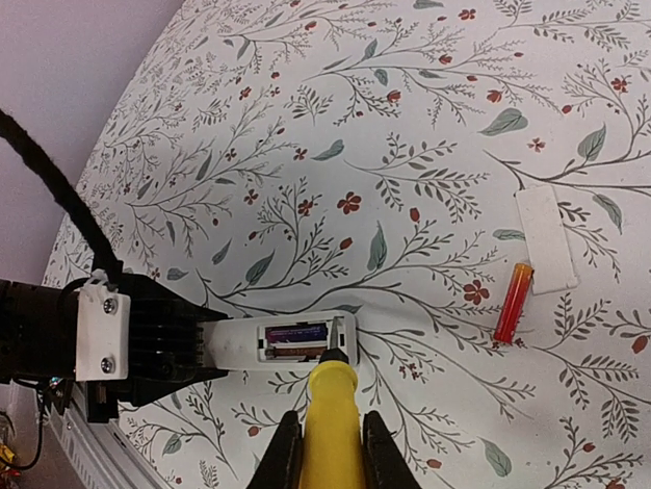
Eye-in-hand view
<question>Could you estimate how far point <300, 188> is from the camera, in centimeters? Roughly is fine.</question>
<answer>27 centimeters.</answer>
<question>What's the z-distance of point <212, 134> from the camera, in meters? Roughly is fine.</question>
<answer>0.35 meters.</answer>
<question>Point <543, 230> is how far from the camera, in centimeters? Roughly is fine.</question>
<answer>17 centimeters.</answer>
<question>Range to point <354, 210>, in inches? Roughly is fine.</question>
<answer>9 inches.</answer>
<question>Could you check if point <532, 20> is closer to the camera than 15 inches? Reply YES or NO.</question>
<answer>YES.</answer>
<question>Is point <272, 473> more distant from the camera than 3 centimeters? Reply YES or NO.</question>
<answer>YES.</answer>
